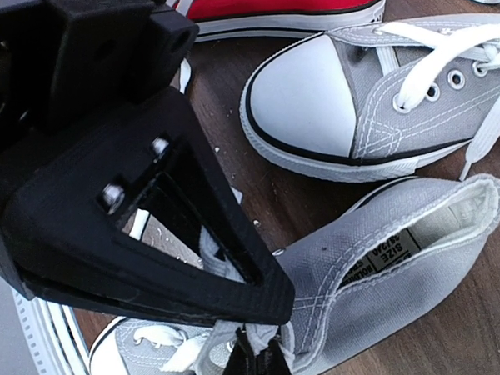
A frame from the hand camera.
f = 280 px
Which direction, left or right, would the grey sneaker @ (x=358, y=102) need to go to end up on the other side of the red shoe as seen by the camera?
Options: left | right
left
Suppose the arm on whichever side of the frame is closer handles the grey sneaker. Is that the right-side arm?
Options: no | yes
yes
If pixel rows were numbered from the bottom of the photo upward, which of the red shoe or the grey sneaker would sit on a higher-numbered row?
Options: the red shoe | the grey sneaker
the red shoe
